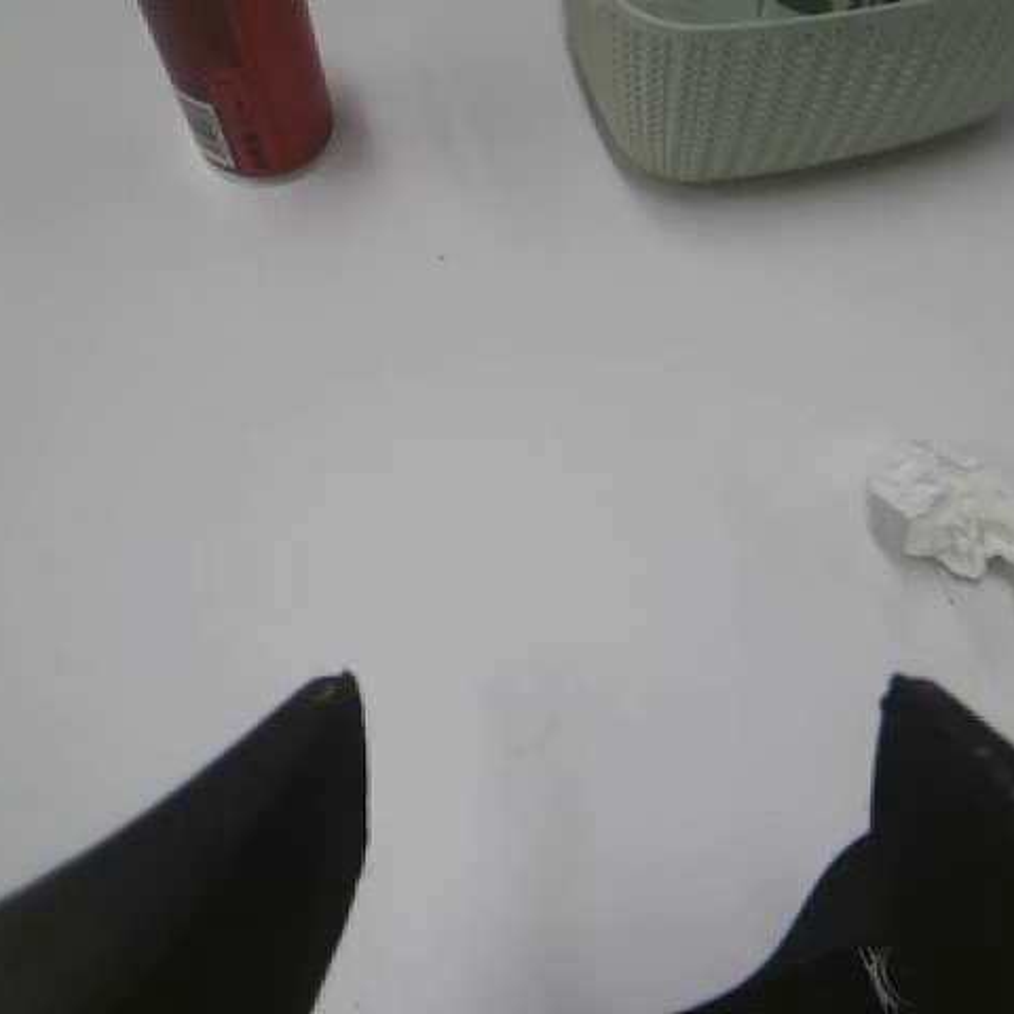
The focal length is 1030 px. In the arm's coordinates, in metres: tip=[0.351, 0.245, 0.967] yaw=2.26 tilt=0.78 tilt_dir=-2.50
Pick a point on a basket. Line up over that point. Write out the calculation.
Basket: at (831, 94)
Going straight down, the gripper lands at: (577, 873)
Offset right in the image ≈ 0.086 m
Offset up in the image ≈ 0.262 m
Image right, in the arm's axes = (cos(yaw), sin(yaw)) = (cos(2.26), sin(2.26)) = (-0.636, 0.772)
Image up, in the arm's axes = (-sin(yaw), cos(yaw)) = (-0.772, -0.636)
Move = offset right × image right + offset up × image up = 0.086 × (-0.636, 0.772) + 0.262 × (-0.772, -0.636) = (-0.257, -0.100) m
New position = tip + move = (0.351, 0.245) + (-0.257, -0.100) = (0.094, 0.145) m
Length of the move = √((-0.257)² + (-0.100)²) = 0.276 m
Already lined up (within 0.02 m)? 0.276 ≥ 0.02, so no
